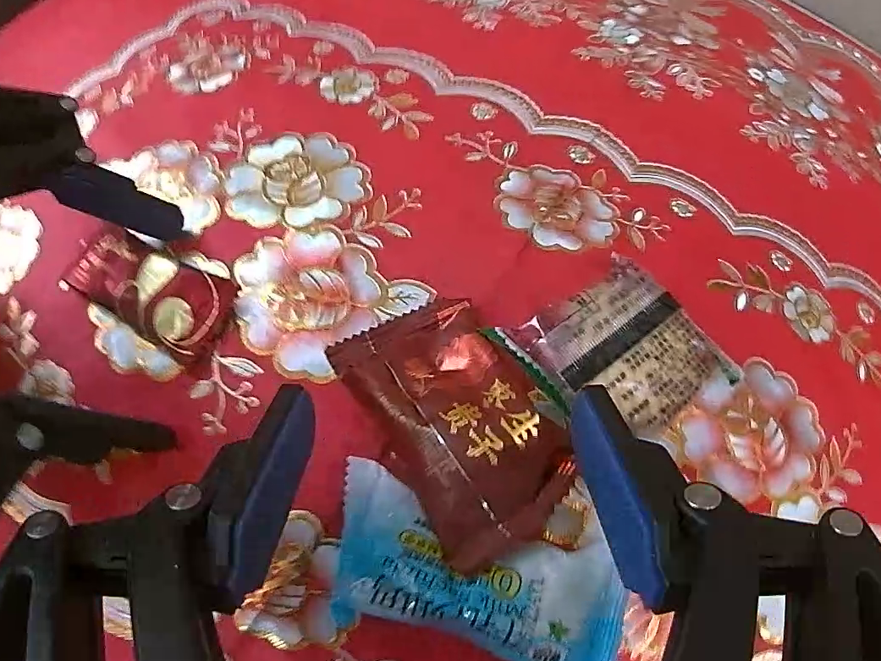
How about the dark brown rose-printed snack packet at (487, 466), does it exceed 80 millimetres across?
Nope
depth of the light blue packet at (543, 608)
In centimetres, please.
Depth: 10.4 centimetres.
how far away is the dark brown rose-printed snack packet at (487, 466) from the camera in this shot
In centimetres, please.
About 12.4 centimetres from the camera.
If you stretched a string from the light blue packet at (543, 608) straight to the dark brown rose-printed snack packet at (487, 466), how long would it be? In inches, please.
1.6 inches or so.
